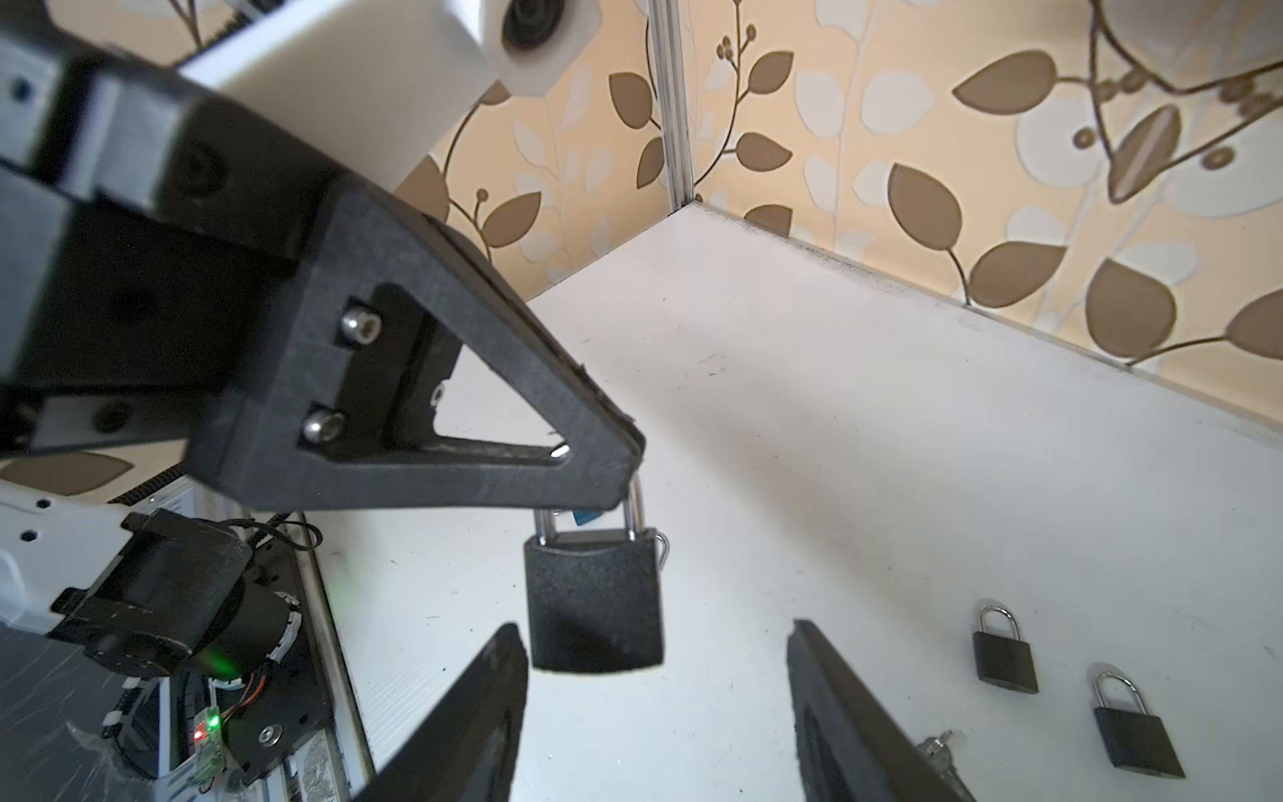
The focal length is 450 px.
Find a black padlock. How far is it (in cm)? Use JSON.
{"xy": [590, 572], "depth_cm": 10.0}
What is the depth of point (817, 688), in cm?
7.6
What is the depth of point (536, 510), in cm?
10.7
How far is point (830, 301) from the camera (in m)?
0.591
